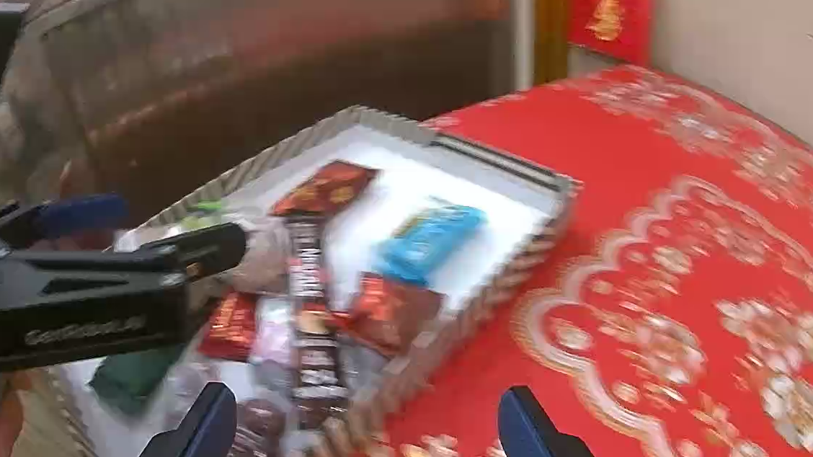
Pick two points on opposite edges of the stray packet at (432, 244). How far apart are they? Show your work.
Real span ≈ 3.4 cm
Edges: (406, 221), (448, 257)
Apparent span = √((448 − 406)² + (257 − 221)²) = 55 px
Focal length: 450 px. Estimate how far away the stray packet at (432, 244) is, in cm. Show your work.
Depth = focal length × real span ÷ apparent span = 450 × 3.4 ÷ 55 = 27.8 cm
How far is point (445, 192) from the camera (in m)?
0.333
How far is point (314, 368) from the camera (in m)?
0.208
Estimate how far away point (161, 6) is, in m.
0.403
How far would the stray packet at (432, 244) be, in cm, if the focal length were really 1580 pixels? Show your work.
Depth = focal length × real span ÷ apparent span = 1580 × 3.4 ÷ 55 = 97.7 cm
